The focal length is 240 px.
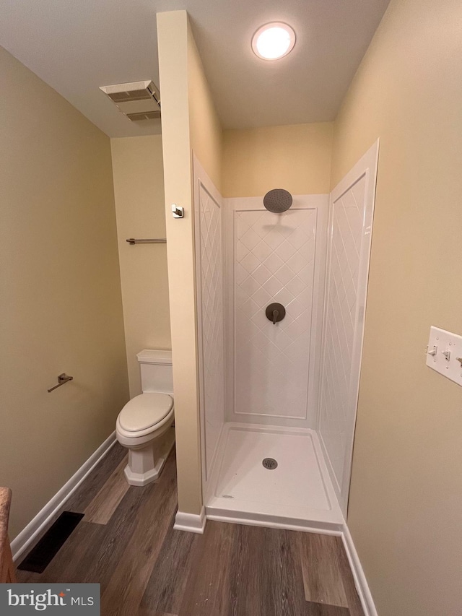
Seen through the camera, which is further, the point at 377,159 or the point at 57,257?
the point at 57,257

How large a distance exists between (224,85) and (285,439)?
249 centimetres

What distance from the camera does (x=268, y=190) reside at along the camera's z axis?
1860 millimetres

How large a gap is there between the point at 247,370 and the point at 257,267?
0.88 metres

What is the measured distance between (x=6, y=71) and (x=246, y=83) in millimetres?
1185

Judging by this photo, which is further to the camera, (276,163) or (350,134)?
(276,163)

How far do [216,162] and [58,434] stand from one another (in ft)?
6.70

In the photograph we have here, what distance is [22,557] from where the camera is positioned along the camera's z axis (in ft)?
4.00

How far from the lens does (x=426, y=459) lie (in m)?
0.68

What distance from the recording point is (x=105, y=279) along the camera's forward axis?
190 centimetres

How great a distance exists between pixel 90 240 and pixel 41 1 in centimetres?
110

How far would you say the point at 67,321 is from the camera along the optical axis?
156 centimetres

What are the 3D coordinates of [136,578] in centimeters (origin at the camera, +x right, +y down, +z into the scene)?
(-44, 126, 113)

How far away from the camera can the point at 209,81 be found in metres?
1.37

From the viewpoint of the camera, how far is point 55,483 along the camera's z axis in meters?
1.47

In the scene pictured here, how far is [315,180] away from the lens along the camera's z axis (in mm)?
1803

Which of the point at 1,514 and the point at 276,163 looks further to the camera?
the point at 276,163

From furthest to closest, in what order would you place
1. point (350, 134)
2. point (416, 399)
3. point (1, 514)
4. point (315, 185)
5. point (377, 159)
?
point (315, 185) → point (350, 134) → point (377, 159) → point (416, 399) → point (1, 514)

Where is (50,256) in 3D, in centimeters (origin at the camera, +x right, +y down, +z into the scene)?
(-106, -31, 142)

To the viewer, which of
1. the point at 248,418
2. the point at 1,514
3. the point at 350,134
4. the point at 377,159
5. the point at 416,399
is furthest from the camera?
the point at 248,418

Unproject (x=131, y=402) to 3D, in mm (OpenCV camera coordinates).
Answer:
(-746, 705, 1808)

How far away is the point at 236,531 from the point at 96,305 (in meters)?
1.70

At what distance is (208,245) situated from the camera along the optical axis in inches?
56.7
